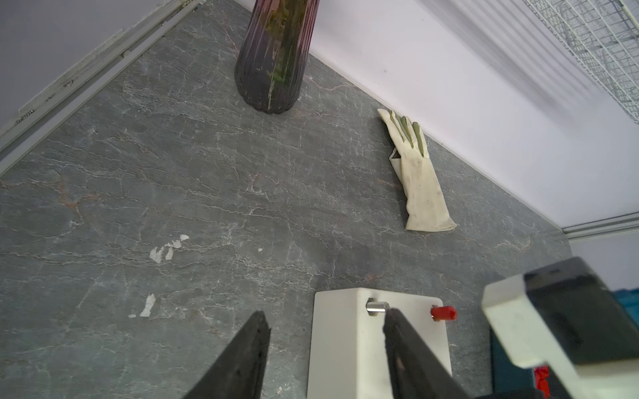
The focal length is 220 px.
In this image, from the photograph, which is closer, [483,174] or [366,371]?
[366,371]

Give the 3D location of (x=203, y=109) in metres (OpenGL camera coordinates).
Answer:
(-0.170, 0.117, -0.321)

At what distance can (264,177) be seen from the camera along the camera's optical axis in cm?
32.5

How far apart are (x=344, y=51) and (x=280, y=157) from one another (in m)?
0.288

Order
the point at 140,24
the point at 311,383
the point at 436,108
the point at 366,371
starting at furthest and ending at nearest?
the point at 436,108
the point at 140,24
the point at 311,383
the point at 366,371

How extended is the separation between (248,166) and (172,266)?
0.481 ft

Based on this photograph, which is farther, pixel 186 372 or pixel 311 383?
pixel 311 383

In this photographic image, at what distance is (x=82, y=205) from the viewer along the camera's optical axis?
0.229 meters

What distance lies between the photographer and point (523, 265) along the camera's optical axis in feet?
1.743

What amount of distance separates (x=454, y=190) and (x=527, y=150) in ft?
0.724

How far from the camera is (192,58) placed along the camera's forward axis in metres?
0.343

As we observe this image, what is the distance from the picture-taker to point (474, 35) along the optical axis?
1.341 ft

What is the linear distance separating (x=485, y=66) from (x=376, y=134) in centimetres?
23.9

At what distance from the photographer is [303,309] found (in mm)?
285

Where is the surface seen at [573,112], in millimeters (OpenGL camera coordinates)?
(521, 165, -465)

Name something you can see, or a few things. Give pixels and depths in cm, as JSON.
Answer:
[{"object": "bare screw", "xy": [376, 307], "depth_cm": 20.1}]

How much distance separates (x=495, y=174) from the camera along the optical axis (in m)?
0.610

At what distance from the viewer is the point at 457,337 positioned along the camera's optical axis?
0.373 meters
